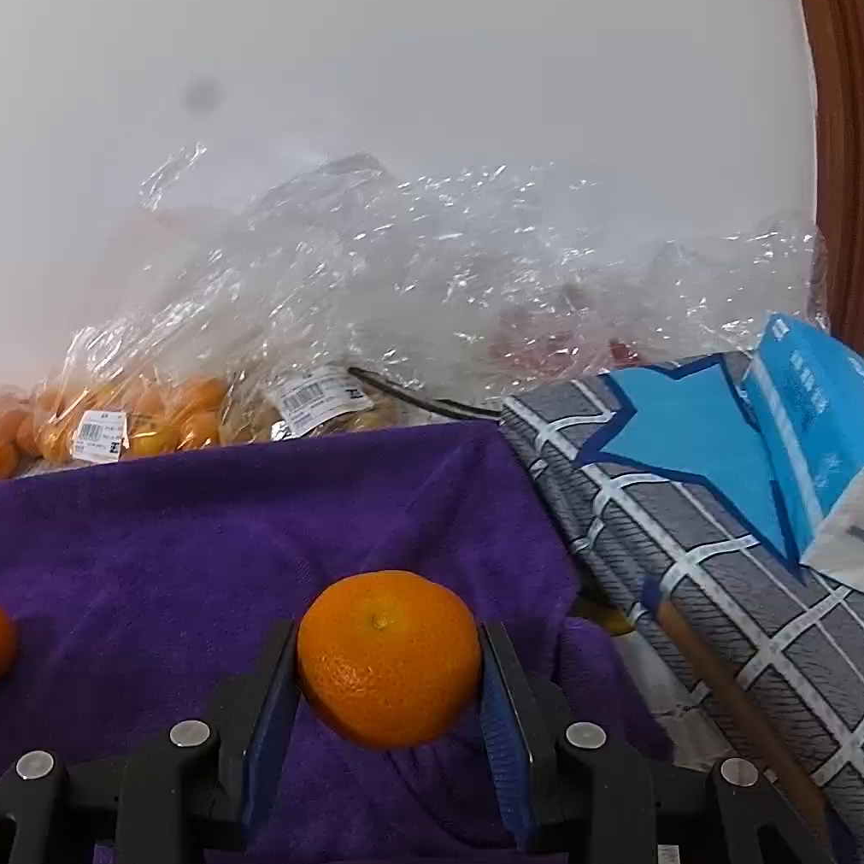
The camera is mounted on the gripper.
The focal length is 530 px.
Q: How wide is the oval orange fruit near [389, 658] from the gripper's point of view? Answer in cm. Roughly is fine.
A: 4 centimetres.
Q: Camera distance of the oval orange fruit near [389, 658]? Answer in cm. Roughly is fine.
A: 10 centimetres.
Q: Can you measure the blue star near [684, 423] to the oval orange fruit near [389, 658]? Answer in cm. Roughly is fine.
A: 21 centimetres.
